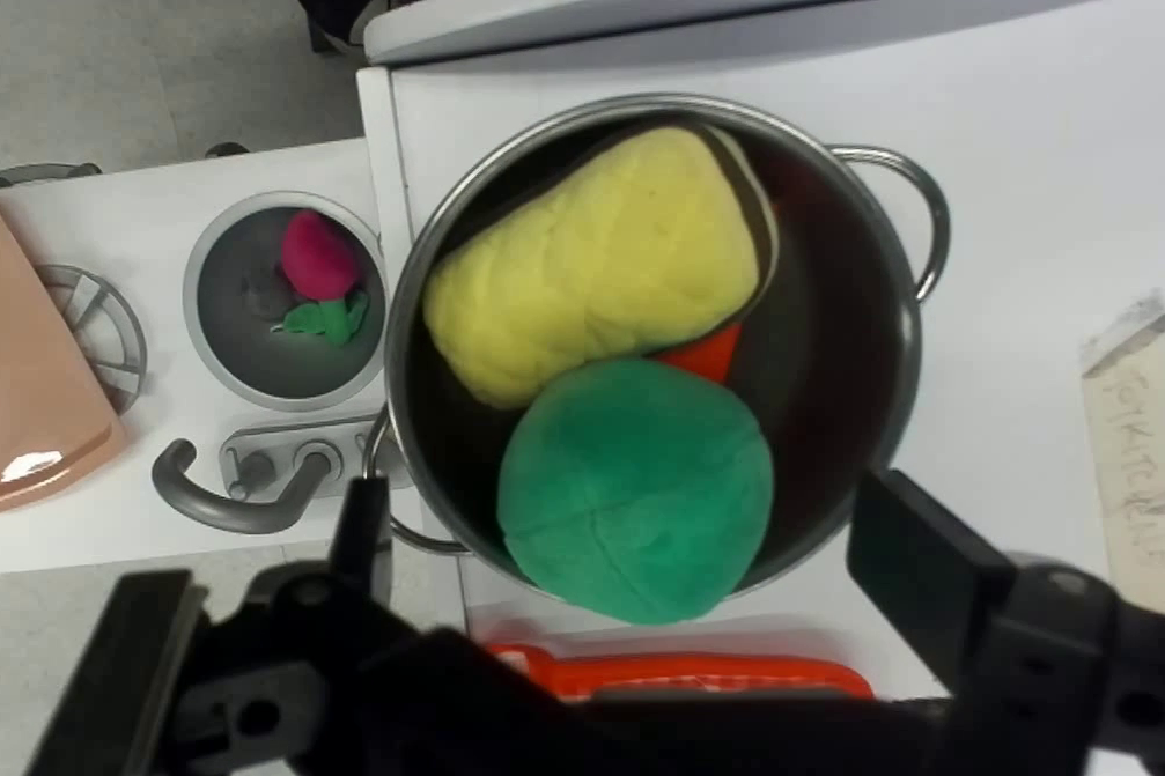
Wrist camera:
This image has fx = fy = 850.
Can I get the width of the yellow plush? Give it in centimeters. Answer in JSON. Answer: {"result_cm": 4.3}
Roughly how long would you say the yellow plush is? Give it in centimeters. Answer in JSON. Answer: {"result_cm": 8.3}
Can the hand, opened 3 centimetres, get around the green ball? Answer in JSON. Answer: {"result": false}
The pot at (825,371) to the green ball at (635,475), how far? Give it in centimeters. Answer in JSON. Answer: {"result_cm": 8.3}
